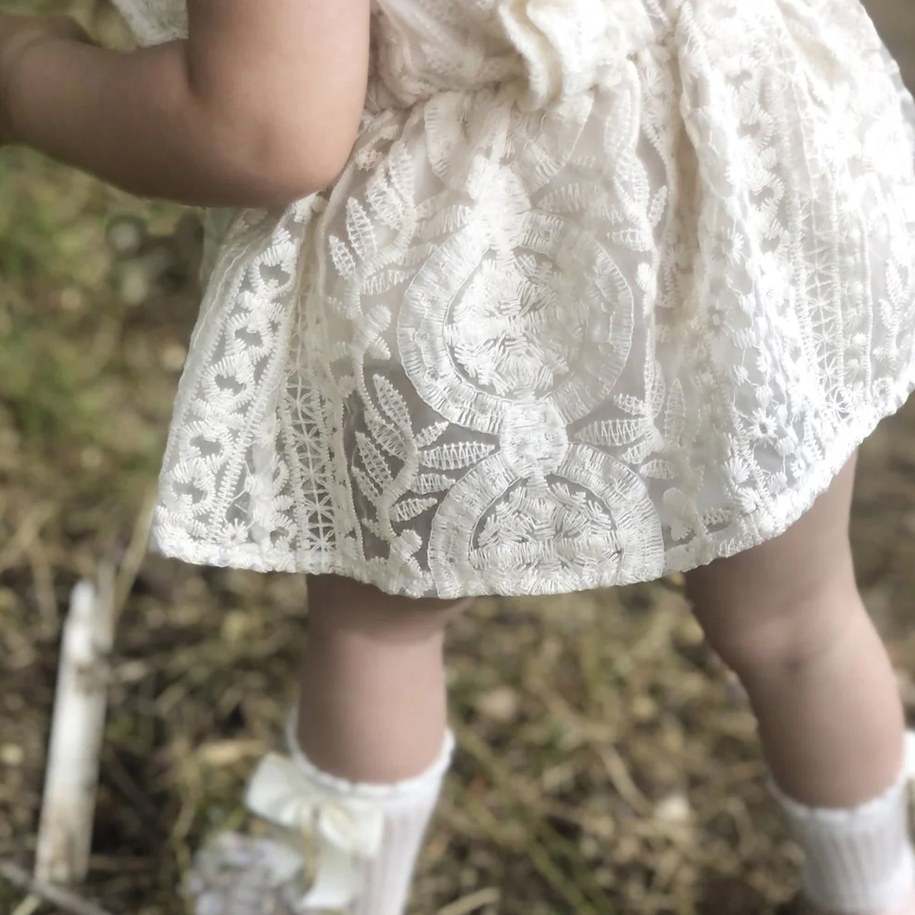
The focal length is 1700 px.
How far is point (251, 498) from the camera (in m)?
0.667
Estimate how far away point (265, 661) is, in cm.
102.0
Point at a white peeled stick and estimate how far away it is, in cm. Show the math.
Location: (76, 735)
Edge pixels: (57, 883), (106, 564)
Size in pixels = √((106 − 57)² + (883 − 564)²) = 323 px
True size ≈ 18.0 cm
Depth = focal length × true size / size in pixels = 1700 × 18.0 / 323 = 94.7 cm
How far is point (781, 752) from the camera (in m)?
0.782
